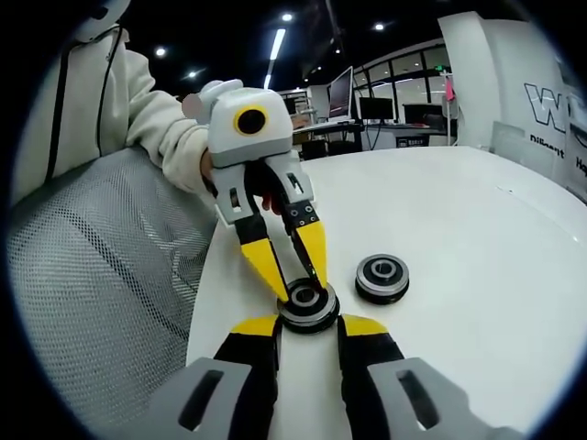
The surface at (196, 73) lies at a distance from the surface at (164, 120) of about 170.4 inches.
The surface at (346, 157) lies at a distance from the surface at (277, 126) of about 18.9 inches.
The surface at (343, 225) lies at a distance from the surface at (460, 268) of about 5.8 inches.
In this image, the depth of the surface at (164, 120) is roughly 9.1 inches.
